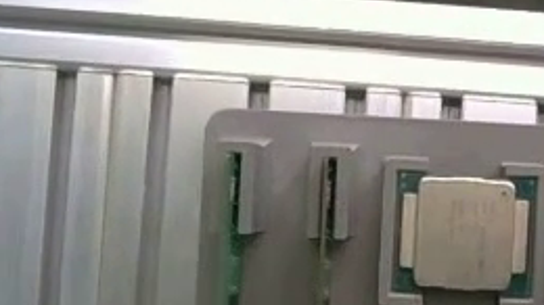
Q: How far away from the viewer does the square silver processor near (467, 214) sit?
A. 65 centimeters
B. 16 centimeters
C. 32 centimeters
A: C. 32 centimeters
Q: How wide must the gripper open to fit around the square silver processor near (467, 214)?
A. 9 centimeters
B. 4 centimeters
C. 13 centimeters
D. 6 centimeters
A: B. 4 centimeters
